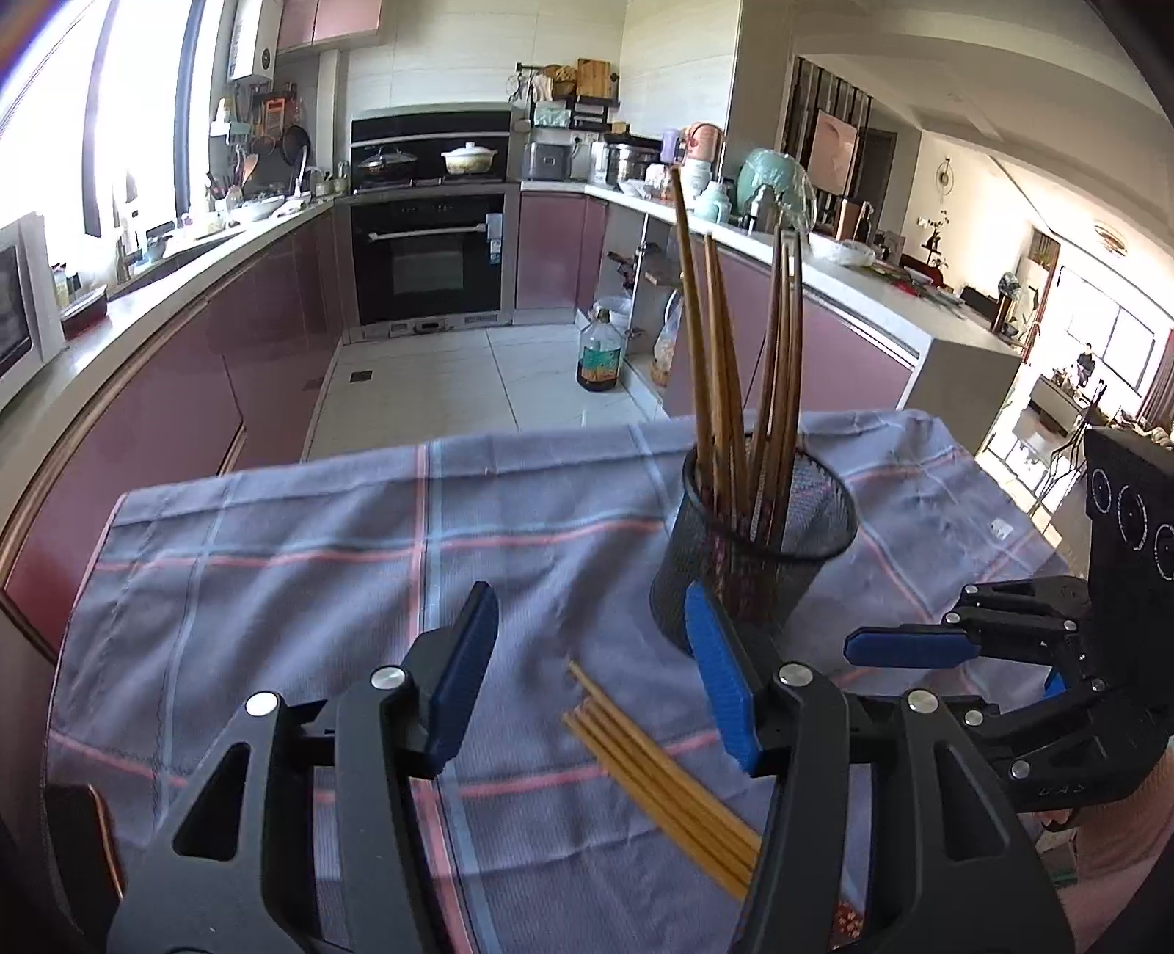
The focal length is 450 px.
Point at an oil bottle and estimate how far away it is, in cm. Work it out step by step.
Pixel: (599, 354)
Endpoints: (595, 391), (606, 310)
Apparent size = √((606 − 595)² + (391 − 310)²) = 82 px
Real size ≈ 34.2 cm
Depth = focal length × real size ÷ apparent size = 450 × 34.2 ÷ 82 = 187.7 cm
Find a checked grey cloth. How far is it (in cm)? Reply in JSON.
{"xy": [294, 557], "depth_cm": 23.7}
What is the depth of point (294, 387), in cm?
124.6
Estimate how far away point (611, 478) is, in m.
0.331
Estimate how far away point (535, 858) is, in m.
0.141
